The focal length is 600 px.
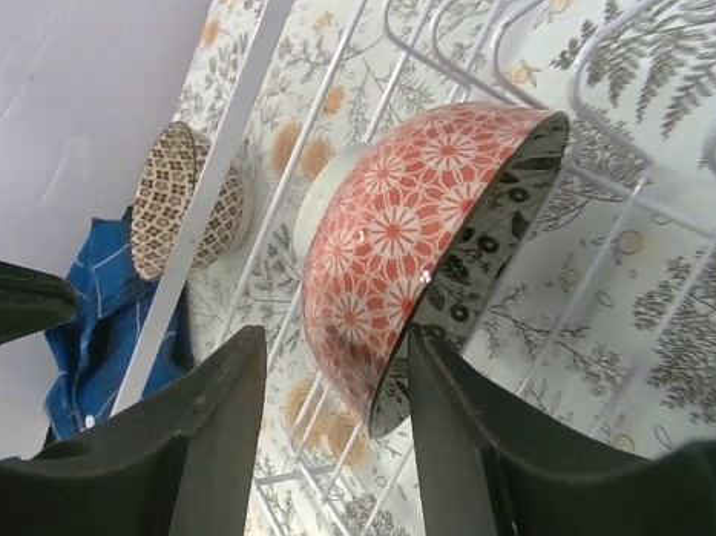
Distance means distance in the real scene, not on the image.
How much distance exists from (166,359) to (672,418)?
0.371 meters

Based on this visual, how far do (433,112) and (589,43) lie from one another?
0.356 feet

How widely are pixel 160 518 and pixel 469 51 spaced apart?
279 millimetres

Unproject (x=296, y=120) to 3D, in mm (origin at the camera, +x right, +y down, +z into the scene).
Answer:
(-43, -103, 419)

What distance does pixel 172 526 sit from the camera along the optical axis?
2.74 inches

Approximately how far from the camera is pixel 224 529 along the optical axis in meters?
0.100

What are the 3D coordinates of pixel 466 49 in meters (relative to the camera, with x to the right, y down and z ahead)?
(0.055, -0.110, 0.302)

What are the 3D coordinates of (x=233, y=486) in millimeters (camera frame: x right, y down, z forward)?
(-22, 39, 107)

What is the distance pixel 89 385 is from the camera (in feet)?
1.803

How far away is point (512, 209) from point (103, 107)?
0.536 metres

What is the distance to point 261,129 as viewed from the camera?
45.8 cm

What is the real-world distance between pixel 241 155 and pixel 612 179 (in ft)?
1.039

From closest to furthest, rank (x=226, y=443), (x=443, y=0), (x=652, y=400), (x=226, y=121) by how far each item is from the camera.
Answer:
(x=226, y=443)
(x=652, y=400)
(x=226, y=121)
(x=443, y=0)

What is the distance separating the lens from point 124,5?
0.586m

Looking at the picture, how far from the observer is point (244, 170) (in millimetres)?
469

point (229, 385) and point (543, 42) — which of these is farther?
point (543, 42)

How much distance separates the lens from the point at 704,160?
20.5cm

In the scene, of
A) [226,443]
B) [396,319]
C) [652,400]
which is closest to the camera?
[226,443]

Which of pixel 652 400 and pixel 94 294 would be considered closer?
pixel 652 400

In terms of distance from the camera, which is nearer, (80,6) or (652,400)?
(652,400)

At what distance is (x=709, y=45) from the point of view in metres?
0.211

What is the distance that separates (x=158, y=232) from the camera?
474mm

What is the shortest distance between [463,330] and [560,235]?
2.20 inches
